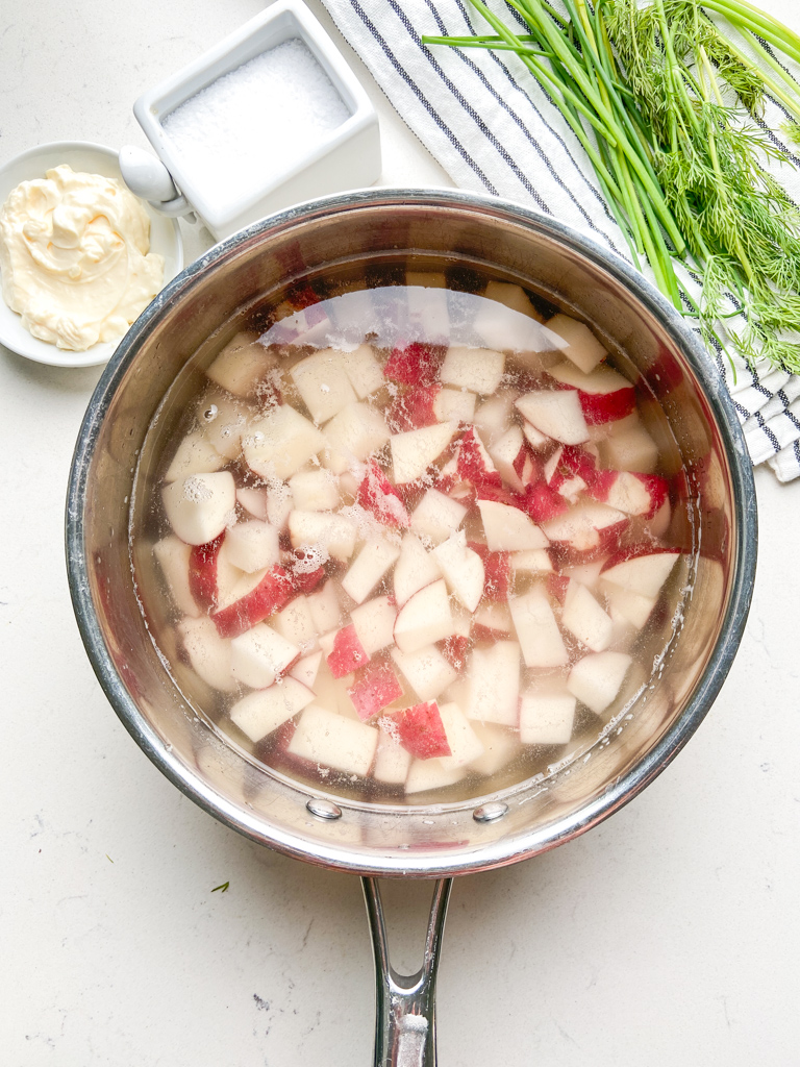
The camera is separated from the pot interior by 0.372m.
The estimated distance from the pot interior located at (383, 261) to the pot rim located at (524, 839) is 0.189m.
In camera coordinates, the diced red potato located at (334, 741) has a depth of 0.365m.
